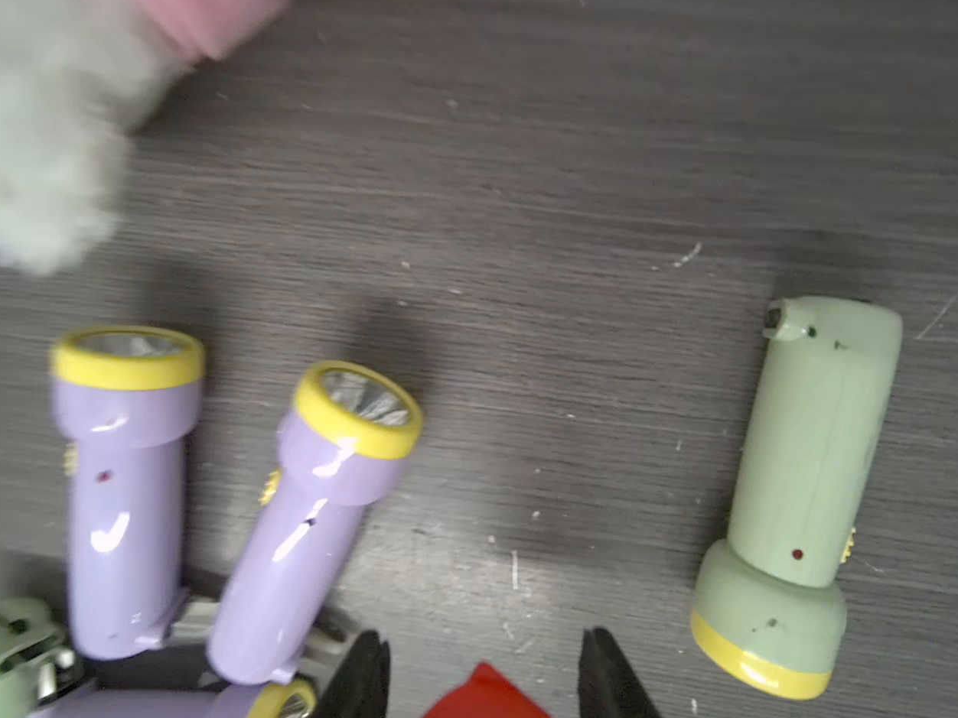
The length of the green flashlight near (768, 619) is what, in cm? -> 11.9
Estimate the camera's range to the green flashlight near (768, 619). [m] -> 0.165
